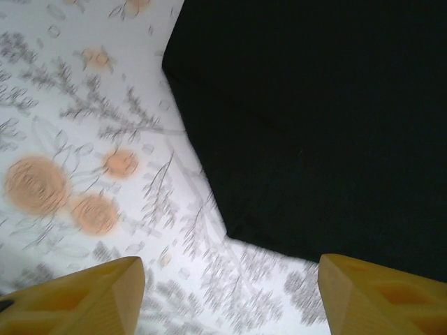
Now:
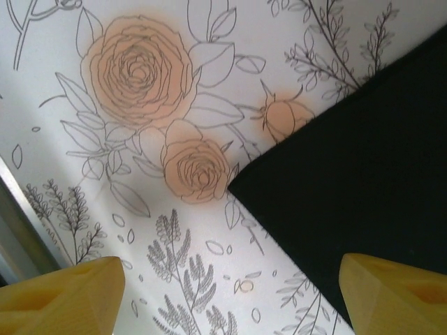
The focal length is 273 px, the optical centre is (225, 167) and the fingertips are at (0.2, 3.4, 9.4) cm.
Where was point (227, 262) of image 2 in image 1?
[146, 252]
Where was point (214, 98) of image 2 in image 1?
[79, 174]
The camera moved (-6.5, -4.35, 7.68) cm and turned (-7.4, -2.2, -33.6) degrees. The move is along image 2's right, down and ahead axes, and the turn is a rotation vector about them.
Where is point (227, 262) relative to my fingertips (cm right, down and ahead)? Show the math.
Match in image 1: (146, 252)
Lens distortion: small
Without the rotation = (146, 252) rotated by (7.4, 2.2, 33.6) degrees = (135, 163)
Shift in y = 163 − 262 = -99 px
Pixels from centre = 163 − 167 = -4 px
Depth = (focal length × move down − pixels from centre × move ahead) ÷ shift = (273 × (-4.35) − (-4) × 7.68) ÷ (-99) = (-1187.55 − (-30.72)) ÷ (-99) = -1156.83 ÷ (-99) = 11.7 cm
Right of the camera = (x − centre x) × depth ÷ focal length = (227 − 225) × 11.7 ÷ 273 = 0.1 cm
Down from the camera = (y − centre y) × depth ÷ focal length = (262 − 167) × 11.7 ÷ 273 = 4.1 cm
From the fingertips = (right, down, depth) − fingertips = (0.1, 4.1, 11.7) − (0.2, 3.4, 9.4) = (-0.1, 0.7, 2.3) cm
Between the fingers? no
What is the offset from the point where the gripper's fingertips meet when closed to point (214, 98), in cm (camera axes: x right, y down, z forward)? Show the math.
Match in image 1: (79, 174)
Lens distortion: small
Without the rotation = (79, 174) rotated by (7.4, 2.2, 33.6) degrees = (119, 61)
Shift in x = 119 − 214 = -95 px
Pixels from centre = 119 − 225 = -106 px
Depth = (focal length × move right − pixels from centre × move ahead) ÷ shift = (273 × (-6.5) − (-106) × 7.68) ÷ (-95) = (-1774.5 − (-814.08)) ÷ (-95) = -960.42 ÷ (-95) = 10.1 cm
Right of the camera = (x − centre x) × depth ÷ focal length = (214 − 225) × 10.1 ÷ 273 = -0.4 cm
Down from the camera = (y − centre y) × depth ÷ focal length = (98 − 167) × 10.1 ÷ 273 = -2.6 cm
From the fingertips = (right, down, depth) − fingertips = (-0.4, -2.6, 10.1) − (0.2, 3.4, 9.4) = (-0.6, -6.0, 0.7) cm
Between the fingers? no
